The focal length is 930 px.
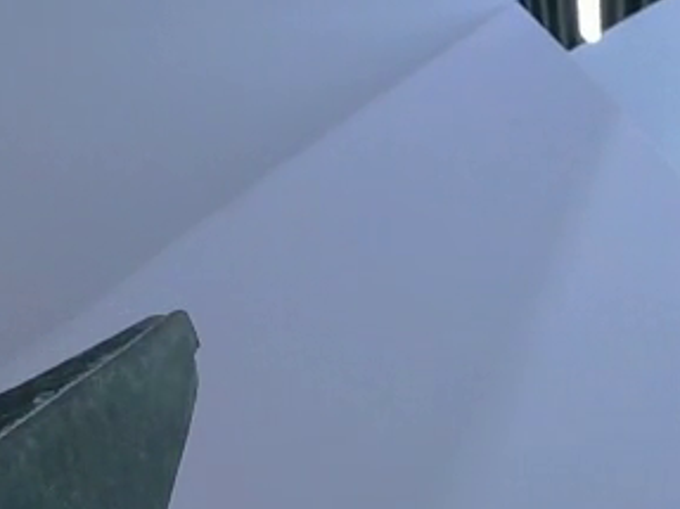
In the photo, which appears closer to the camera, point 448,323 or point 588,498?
point 588,498

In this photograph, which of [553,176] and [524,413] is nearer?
[524,413]

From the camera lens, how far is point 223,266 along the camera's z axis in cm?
100.0

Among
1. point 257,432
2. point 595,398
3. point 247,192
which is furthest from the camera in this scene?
point 247,192

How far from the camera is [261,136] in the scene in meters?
0.955

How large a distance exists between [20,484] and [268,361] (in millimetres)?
855

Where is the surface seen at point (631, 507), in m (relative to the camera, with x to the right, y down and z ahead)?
(0.266, 0.232, 0.823)

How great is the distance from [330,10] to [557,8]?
327.9cm

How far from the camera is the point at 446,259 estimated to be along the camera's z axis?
94.4cm

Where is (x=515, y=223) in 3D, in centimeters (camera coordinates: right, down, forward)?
(18.1, -3.2, 94.1)

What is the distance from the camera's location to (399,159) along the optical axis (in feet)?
3.254

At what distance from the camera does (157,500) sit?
140 millimetres

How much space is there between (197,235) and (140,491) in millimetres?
896

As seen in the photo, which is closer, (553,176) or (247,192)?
(553,176)

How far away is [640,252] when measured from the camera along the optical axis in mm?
902

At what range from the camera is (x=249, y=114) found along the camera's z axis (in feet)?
3.008

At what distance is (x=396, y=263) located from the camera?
0.955 m

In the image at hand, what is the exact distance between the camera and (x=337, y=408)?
3.010 feet

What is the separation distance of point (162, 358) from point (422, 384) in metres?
0.780

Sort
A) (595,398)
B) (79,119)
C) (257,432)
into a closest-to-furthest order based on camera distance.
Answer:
1. (79,119)
2. (595,398)
3. (257,432)

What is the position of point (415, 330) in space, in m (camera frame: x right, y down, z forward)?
(0.077, 0.075, 0.927)

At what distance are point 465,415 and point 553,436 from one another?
86 millimetres

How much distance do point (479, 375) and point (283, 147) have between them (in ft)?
1.035
